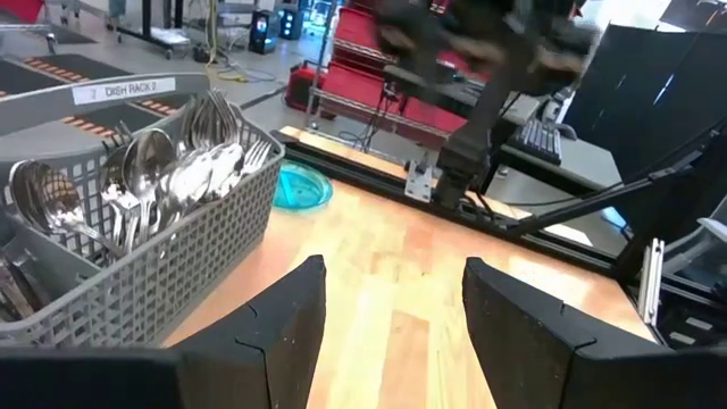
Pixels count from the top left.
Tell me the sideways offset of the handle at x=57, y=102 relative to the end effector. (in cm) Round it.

22 left

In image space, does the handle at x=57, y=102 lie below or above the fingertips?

above

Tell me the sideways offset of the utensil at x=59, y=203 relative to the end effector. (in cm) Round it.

22 left

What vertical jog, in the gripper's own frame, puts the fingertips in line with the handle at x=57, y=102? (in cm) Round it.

4 up

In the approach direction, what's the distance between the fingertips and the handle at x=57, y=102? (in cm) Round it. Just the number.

16

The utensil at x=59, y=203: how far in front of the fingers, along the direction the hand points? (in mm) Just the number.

135

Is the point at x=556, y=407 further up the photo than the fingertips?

no

